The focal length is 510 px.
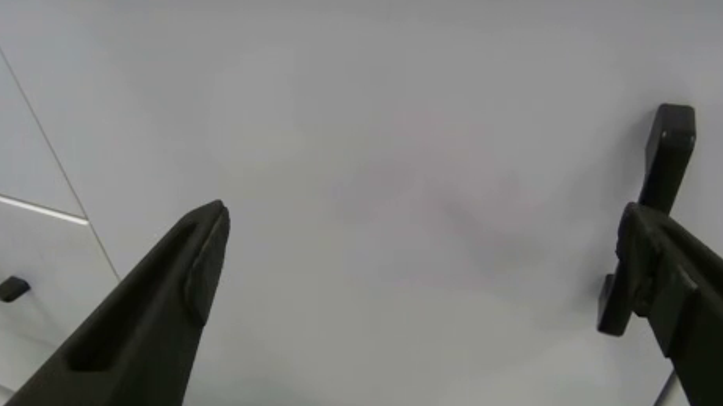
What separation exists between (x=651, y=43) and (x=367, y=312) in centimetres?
21.5

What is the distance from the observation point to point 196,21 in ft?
0.809

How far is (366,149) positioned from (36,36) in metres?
0.200

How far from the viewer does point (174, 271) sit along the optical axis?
0.099 meters

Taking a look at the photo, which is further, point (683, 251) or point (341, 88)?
point (341, 88)

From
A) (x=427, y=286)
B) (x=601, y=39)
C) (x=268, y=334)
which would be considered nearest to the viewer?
(x=601, y=39)

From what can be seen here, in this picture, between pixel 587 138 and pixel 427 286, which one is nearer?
pixel 587 138

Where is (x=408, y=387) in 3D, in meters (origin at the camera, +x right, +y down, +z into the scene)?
(0.032, 0.128, 0.347)

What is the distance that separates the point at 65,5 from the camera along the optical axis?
0.276m

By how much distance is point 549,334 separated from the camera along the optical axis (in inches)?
10.39

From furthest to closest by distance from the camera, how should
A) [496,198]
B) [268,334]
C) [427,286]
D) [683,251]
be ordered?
[268,334]
[427,286]
[496,198]
[683,251]

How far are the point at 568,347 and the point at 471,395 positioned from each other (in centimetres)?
8.6

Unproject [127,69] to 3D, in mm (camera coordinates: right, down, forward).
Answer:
(-124, -71, 284)

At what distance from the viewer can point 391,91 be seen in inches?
8.85

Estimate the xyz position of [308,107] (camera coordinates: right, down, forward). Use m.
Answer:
(-0.025, -0.045, 0.248)

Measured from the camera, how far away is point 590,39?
179 mm

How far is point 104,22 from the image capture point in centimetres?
27.1

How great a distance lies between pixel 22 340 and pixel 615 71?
720mm

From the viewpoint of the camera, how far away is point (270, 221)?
1.011ft

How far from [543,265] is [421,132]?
3.44 inches

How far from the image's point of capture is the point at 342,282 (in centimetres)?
31.2

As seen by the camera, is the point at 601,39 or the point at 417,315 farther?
the point at 417,315

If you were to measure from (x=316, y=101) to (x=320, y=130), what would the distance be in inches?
0.61
